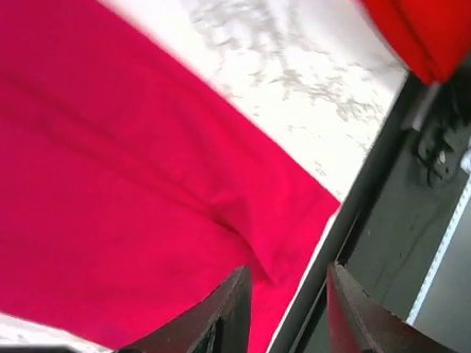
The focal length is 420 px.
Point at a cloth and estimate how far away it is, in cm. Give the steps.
Location: (111, 187)
Edge pixels: (64, 327), (157, 47)
Size in the image = √((157 − 64)² + (327 − 47)²) = 295 px
Actual size ≈ 22.8 cm
Distance from the camera = focal length × actual size ÷ size in the image = 420 × 22.8 ÷ 295 = 32.5 cm
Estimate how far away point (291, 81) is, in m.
0.39
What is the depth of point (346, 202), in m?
0.43
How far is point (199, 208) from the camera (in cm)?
35.3
